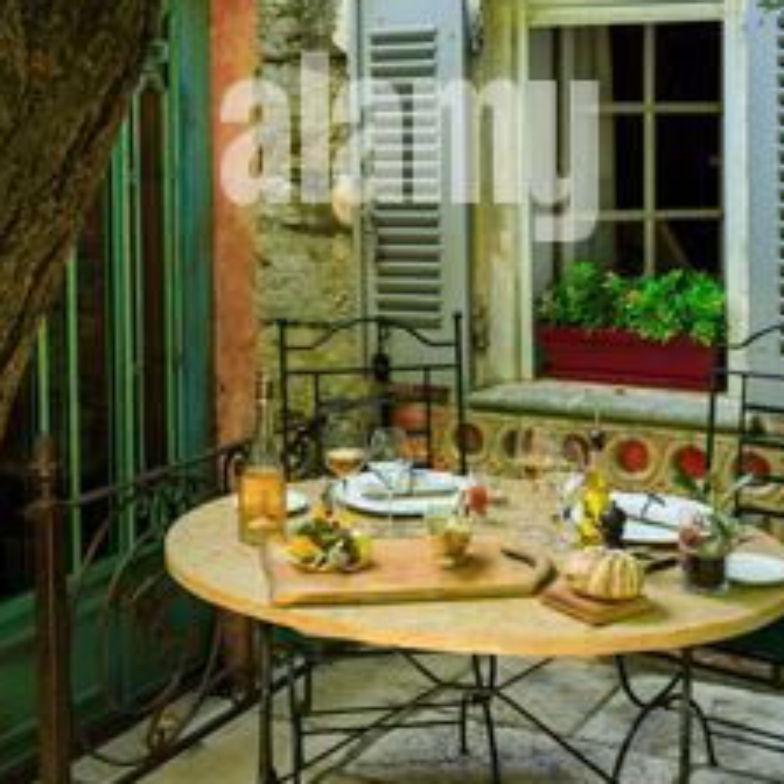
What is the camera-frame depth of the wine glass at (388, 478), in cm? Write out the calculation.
Edge pixels: (384, 424), (391, 523)
Real size parallel to the image plane ≈ 25.2 cm
Apparent size = sqrt((391 - 384)^2 + (523 - 424)^2) = 99 px
Focal length ≈ 1540 px
Distance = focal length * real size / apparent size = 1540 * 25.2 / 99 = 392.0 cm
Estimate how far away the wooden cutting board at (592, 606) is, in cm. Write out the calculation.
Edge pixels: (541, 594), (650, 612)
Real size parallel to the image plane ≈ 22.3 cm
Apparent size = sqrt((650 - 541)^2 + (612 - 594)^2) = 110 px
Distance = focal length * real size / apparent size = 1540 * 22.3 / 110 = 312.2 cm
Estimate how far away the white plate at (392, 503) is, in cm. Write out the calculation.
Edge pixels: (334, 494), (461, 494)
Real size parallel to the image plane ≈ 31.8 cm
Apparent size = 461 - 334 = 127 px
Distance = focal length * real size / apparent size = 1540 * 31.8 / 127 = 385.6 cm
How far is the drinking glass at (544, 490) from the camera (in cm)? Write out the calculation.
Edge pixels: (533, 426), (567, 536)
Real size parallel to the image plane ≈ 27.3 cm
Apparent size = sqrt((567 - 533)^2 + (536 - 426)^2) = 115 px
Distance = focal length * real size / apparent size = 1540 * 27.3 / 115 = 365.6 cm
